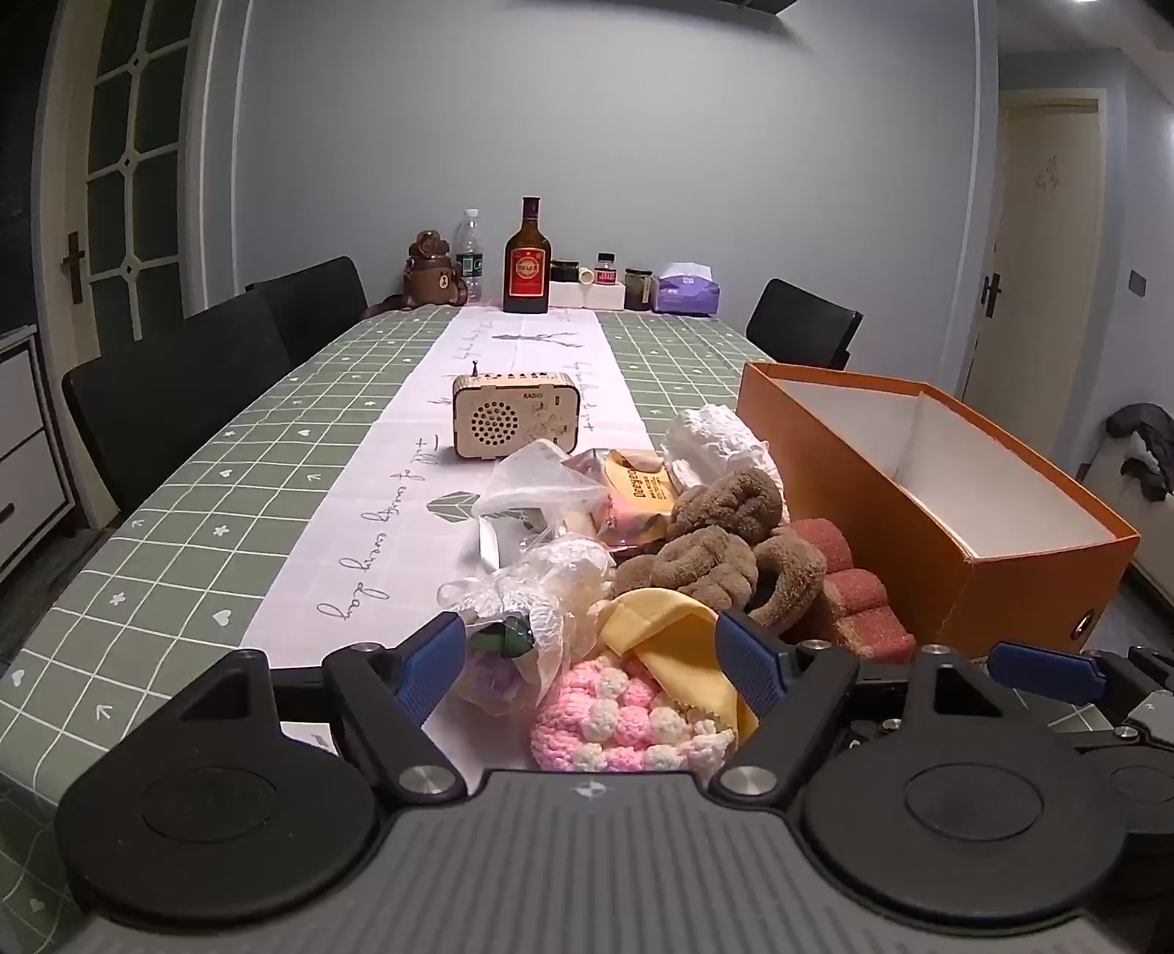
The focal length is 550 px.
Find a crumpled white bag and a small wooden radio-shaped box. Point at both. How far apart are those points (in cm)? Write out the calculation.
Crumpled white bag: pixel (716, 434), depth ~ 38.1 cm
Small wooden radio-shaped box: pixel (514, 415), depth ~ 49.0 cm
Gap in the image plane ~ 16.0 cm
Depth gap = 49.0 - 38.1 = 10.9 cm
Total distance = sqrt(gap in the image plane**2 + depth gap**2) = sqrt(16.0**2 + 10.9**2) = 19.4 cm
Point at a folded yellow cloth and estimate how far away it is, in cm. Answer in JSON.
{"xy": [668, 632], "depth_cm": 24.8}
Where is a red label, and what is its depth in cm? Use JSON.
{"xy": [527, 257], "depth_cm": 107.2}
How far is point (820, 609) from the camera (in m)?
0.25
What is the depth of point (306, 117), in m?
0.99
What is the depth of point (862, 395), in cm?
48.2
